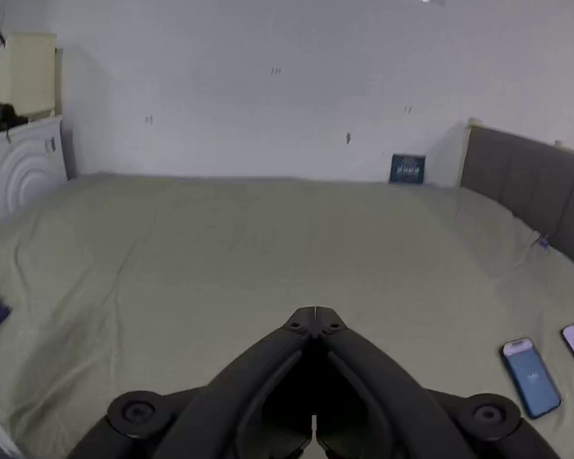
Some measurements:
how far away is the spot at column 409, row 261 from the spot at column 223, row 136
(Unit: mm)
Answer: 951
I'm wondering how far the spot at column 220, row 233 is from the spot at column 504, row 387. (Unit: mm)
Answer: 682
I want to know how far the spot at column 511, row 197 is from the camera. (Unit: mm)
Answer: 664
Find the distance between the spot at column 374, row 274 and the camera. (Unit: mm)
Answer: 509
How far is the spot at column 511, row 197 away from the spot at column 374, row 274? (Unit: mm)
Answer: 661
The spot at column 348, row 132: less than 2000 millimetres from camera? (yes/no)
Answer: yes
Estimate how far from the lens the spot at column 409, row 261 is. (Unit: mm)
Answer: 542
For my depth test, please say which of the spot at column 504, row 387 and the spot at column 220, row 233 is the farther object.
Answer: spot at column 220, row 233
